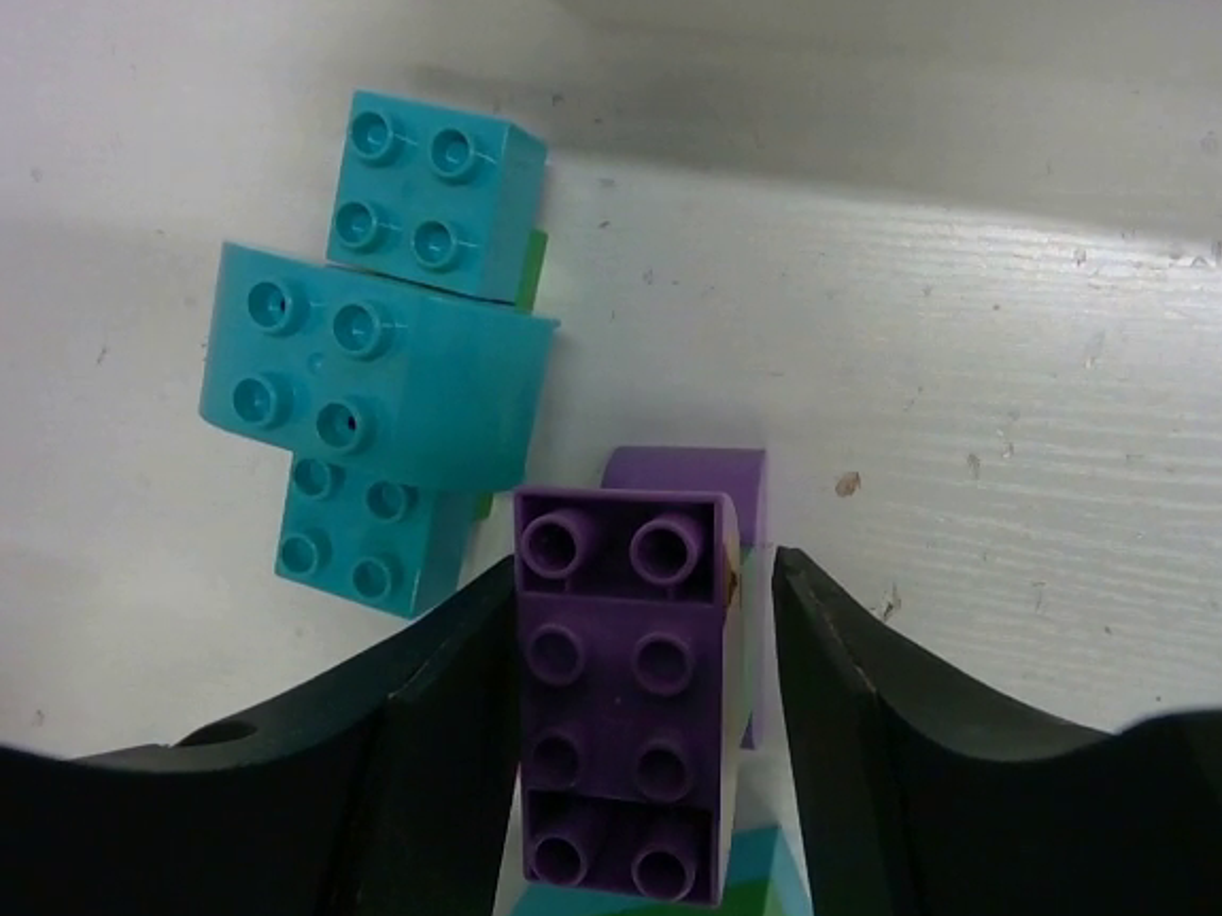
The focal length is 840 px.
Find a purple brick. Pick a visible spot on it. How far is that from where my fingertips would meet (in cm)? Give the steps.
Where the fingertips would meet: pixel (654, 569), depth ~ 14.9 cm
Purple brick: pixel (625, 572), depth ~ 11.9 cm
Ahead = object depth - fingertip depth = 11.9 - 14.9 = -3.0 cm
Right of the fingertips ~ -0.3 cm
Down from the fingertips ~ -0.3 cm
Distance = sqrt(ahead**2 + right**2 + down**2) = sqrt((-3.0)**2 + (-0.3)**2 + (-0.3)**2) = 3.0 cm
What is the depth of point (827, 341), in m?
0.167
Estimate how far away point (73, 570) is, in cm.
21.1
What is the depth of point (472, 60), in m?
0.174
